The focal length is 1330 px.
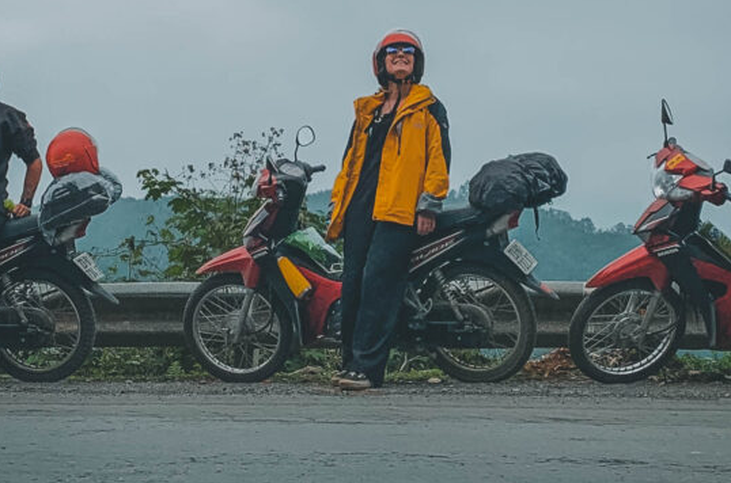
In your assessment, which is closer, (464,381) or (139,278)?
(464,381)

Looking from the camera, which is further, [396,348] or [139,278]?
[139,278]

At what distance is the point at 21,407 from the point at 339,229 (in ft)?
7.44

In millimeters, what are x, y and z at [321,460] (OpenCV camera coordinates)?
(-146, 728, 4451)

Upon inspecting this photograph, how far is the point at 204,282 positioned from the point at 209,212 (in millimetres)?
2195

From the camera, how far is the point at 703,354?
27.4 feet

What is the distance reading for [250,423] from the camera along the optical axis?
17.9 feet

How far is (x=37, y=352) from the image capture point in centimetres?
820

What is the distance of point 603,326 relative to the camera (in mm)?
7592

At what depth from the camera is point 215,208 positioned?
10.2 meters

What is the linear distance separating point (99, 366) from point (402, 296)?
2713mm

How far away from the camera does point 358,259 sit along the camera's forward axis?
7602mm

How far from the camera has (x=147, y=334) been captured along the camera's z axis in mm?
8991

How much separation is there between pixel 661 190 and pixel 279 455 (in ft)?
12.8

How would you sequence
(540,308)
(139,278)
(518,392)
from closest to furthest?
(518,392) → (540,308) → (139,278)

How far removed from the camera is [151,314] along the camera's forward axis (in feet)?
29.6

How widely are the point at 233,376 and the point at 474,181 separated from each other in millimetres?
1850

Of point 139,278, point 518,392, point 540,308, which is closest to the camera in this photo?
point 518,392

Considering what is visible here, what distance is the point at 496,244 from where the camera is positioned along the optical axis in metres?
7.73

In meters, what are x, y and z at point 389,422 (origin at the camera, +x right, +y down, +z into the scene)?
(0.10, 0.74, 5.50)

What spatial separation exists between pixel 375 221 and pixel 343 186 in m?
0.37

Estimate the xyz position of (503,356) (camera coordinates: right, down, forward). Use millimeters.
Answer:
(804, 668, 7769)
